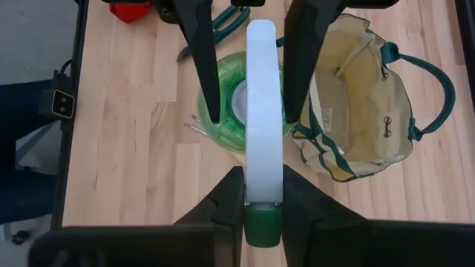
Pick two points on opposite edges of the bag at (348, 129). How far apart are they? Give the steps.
True size ≈ 18.3 cm
Edge pixels: (320, 172), (400, 54)
Size in pixels = √((400 - 320)² + (172 - 54)²) = 143 px
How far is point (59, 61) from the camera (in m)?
1.399
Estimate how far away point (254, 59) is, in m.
0.106
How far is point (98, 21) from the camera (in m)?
0.489
